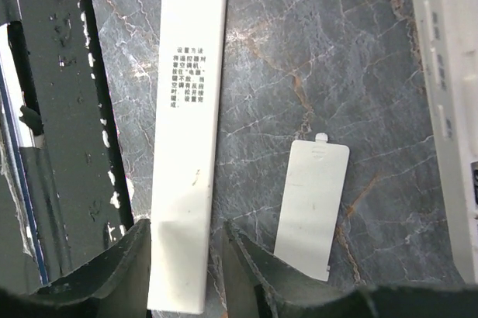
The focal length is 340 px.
Hey, is the long white printed bar at pixel [187, 116] within 3.5 centimetres of your fingertips right now?

no

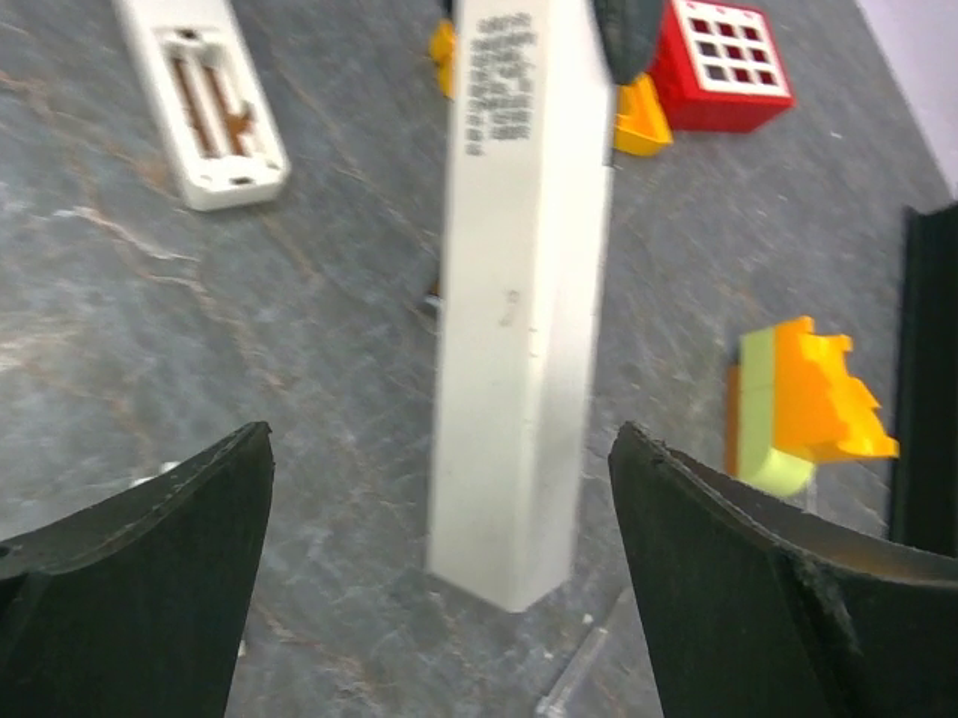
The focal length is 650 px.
Hey, is the white remote at pixel [521, 299] within 7.2 centimetres of your fingertips right now?

yes

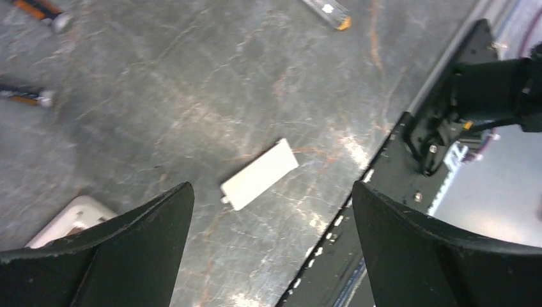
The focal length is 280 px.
Hey, is the flat white plastic cover at pixel [259, 174] within 14 centimetres of your fingertips right now?

yes

